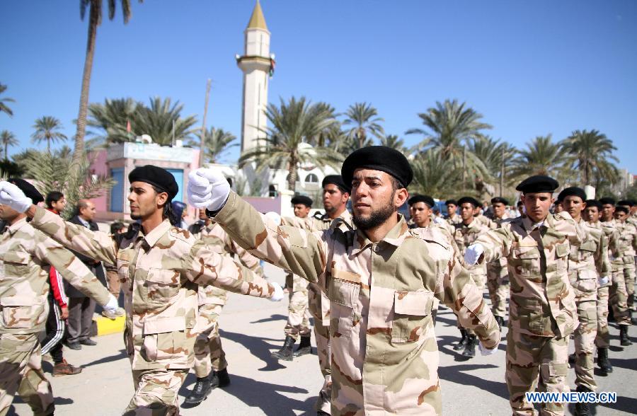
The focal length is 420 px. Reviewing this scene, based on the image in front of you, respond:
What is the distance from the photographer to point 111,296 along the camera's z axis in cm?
343

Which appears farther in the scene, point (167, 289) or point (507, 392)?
point (507, 392)

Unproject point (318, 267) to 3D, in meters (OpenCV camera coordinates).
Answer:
(0.00, 0.32, 2.21)

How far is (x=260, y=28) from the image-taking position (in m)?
35.2

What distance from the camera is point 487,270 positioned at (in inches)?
313

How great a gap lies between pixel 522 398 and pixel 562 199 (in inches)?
127

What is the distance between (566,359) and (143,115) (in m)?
27.9

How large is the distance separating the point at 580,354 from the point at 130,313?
4487 mm

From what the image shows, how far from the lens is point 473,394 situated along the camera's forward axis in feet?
15.5

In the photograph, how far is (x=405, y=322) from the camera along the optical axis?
215cm

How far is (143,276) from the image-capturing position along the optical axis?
9.66 ft

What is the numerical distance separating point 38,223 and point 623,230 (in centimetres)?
978

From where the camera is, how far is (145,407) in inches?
103

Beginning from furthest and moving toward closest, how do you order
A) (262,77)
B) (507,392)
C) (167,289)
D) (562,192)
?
(262,77) → (562,192) → (507,392) → (167,289)

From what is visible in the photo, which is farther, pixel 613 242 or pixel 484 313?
pixel 613 242

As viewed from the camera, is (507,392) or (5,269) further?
(507,392)

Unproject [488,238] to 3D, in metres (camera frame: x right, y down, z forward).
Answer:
(1.49, 0.27, 3.65)

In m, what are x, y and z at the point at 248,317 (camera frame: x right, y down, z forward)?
(-1.32, 2.06, 7.86)

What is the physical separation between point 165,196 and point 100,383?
9.43 ft

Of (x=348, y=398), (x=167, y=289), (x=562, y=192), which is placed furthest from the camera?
(x=562, y=192)

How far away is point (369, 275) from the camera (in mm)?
2182

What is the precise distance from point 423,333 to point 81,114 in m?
16.8

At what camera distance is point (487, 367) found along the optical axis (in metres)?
5.60
